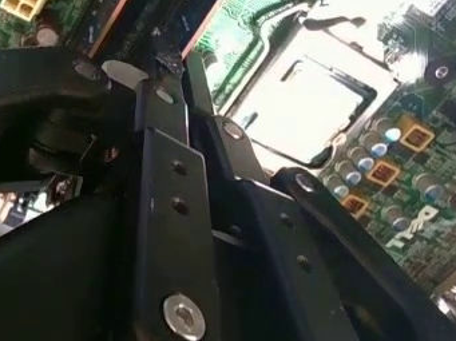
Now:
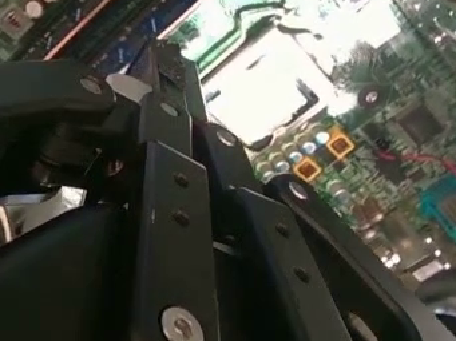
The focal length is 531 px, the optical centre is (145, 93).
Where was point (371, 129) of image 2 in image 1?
[449, 108]
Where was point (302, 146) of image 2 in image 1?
[371, 149]
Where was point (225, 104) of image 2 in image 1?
[266, 126]
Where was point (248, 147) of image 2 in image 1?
[306, 164]
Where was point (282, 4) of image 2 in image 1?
out of view
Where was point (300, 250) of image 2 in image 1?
on the gripper
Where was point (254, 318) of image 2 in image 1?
on the gripper
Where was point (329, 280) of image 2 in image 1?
on the gripper
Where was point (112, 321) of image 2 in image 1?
on the gripper
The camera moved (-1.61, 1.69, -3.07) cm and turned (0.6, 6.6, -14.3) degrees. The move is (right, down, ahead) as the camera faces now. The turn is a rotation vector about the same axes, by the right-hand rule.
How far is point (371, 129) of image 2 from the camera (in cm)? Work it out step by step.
Match in image 1: (449, 108)
Lens distortion: small
Without the rotation = (449, 108) rotated by (-0.6, -6.6, 14.3) degrees = (361, 176)
Disparity in y = 176 − 129 = 47 px
Pixels from centre = 176 − 93 = 83 px
Depth = (focal length × move down − pixels from centre × move ahead) ÷ disparity = (531 × 1.69 − 83 × (-3.07)) ÷ 47 = (897.39 − (-254.81)) ÷ 47 = 1152.2 ÷ 47 = 24.5 cm
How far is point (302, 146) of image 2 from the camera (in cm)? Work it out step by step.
Match in image 1: (371, 149)
Lens distortion: small
Without the rotation = (371, 149) rotated by (-0.6, -6.6, 14.3) degrees = (282, 197)
Disparity in y = 197 − 146 = 51 px
Pixels from centre = 197 − 93 = 104 px
Depth = (focal length × move down − pixels from centre × move ahead) ÷ disparity = (531 × 1.69 − 104 × (-3.07)) ÷ 51 = (897.39 − (-319.28)) ÷ 51 = 1216.67 ÷ 51 = 23.9 cm
